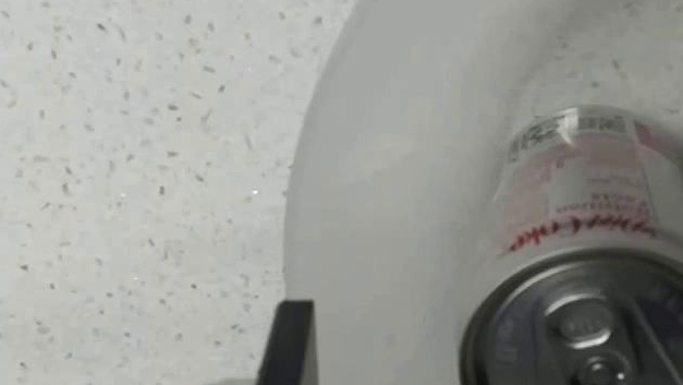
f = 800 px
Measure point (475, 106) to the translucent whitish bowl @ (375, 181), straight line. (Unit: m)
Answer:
It's about 0.039 m.
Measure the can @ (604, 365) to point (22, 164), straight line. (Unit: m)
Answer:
It's about 0.208 m.
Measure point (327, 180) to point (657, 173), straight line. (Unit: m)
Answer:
It's about 0.106 m.
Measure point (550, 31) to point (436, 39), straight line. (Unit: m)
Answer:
It's about 0.033 m.
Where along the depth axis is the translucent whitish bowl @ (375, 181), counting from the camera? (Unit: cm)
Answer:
About 25.3 cm from the camera.
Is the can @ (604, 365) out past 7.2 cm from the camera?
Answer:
yes
